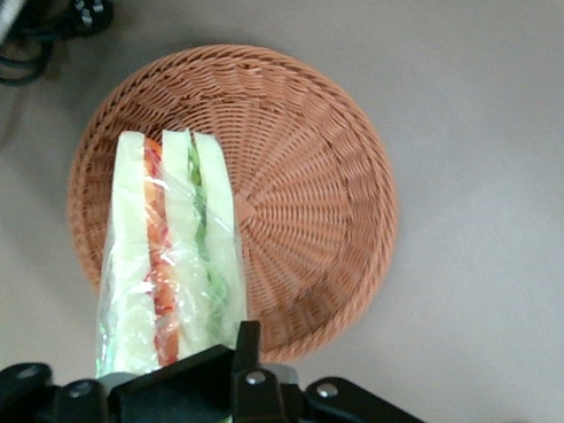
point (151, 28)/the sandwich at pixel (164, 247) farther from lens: Point (151, 28)
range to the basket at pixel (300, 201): 17 in
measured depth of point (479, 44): 16 in
